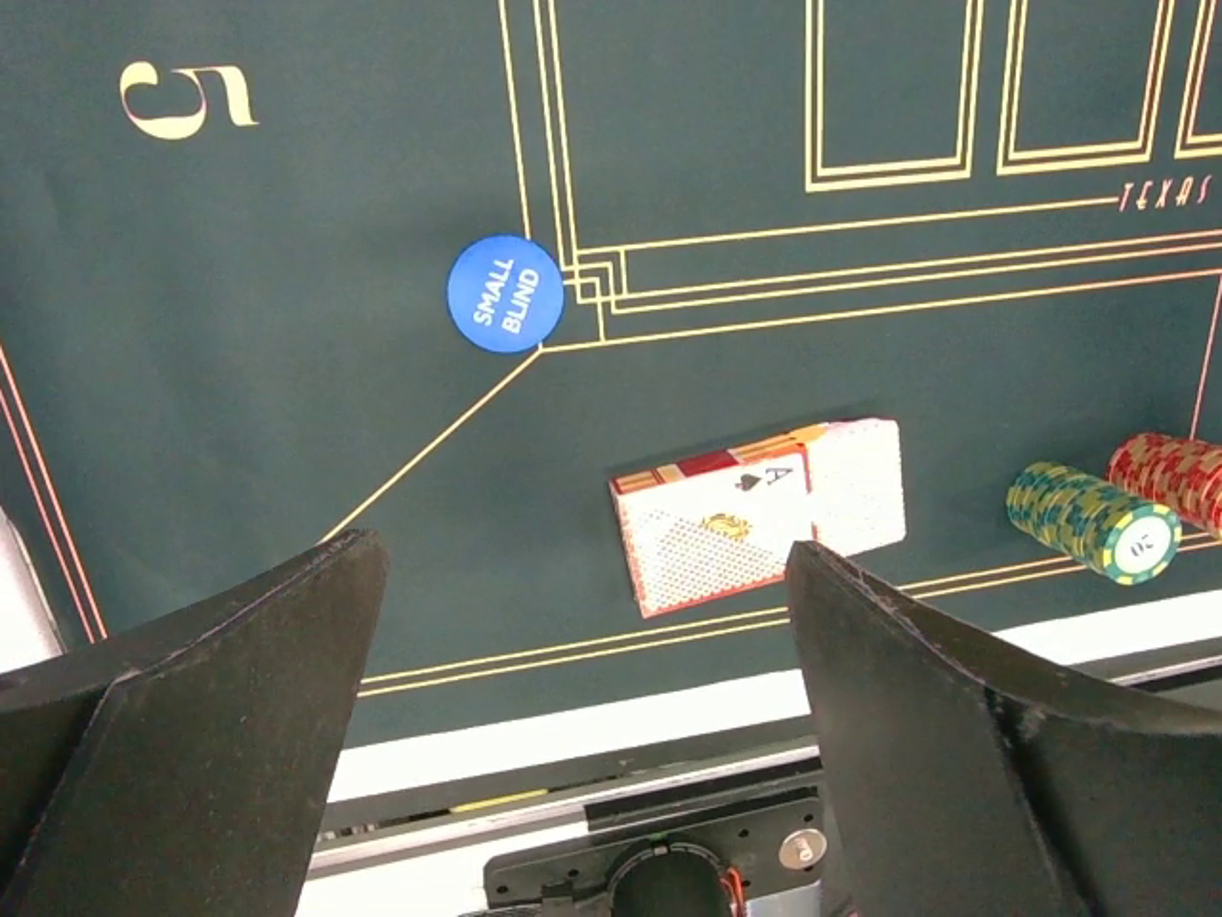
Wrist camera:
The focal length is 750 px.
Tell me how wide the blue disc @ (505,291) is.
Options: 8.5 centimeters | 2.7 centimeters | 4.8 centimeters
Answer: 4.8 centimeters
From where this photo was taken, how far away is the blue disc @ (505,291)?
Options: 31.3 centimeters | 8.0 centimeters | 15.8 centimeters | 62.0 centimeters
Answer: 31.3 centimeters
